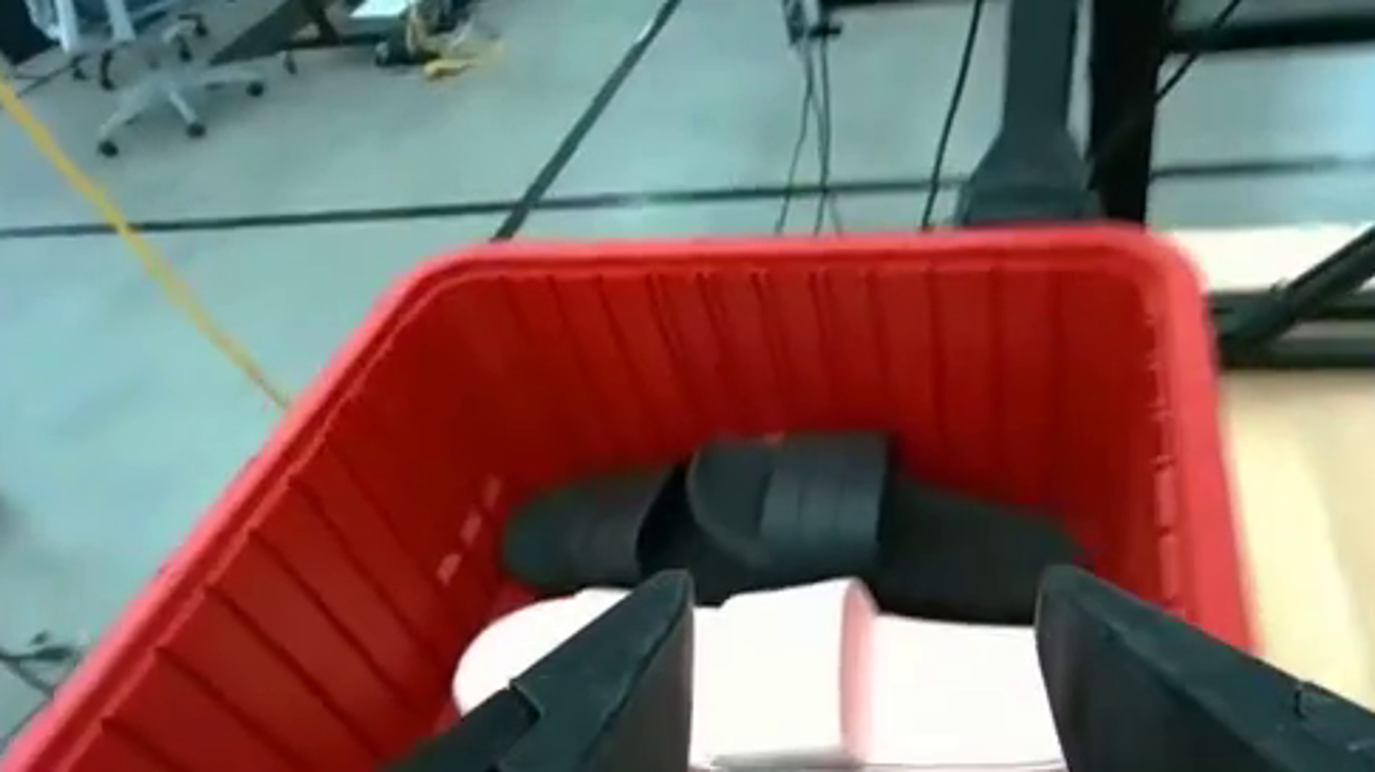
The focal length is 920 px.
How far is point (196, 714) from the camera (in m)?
0.39
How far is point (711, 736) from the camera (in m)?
0.44
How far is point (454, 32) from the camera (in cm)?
392.4
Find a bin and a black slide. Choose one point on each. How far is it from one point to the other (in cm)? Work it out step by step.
Bin: at (547, 363), depth ≈ 56.4 cm
Black slide: at (782, 513), depth ≈ 51.6 cm
Difference across the image ≈ 16.9 cm
Depth difference = 56.4 - 51.6 = 4.8 cm
Total distance = sqrt(difference across the image^2 + depth difference^2) = sqrt(16.9^2 + 4.8^2) = 17.6 cm
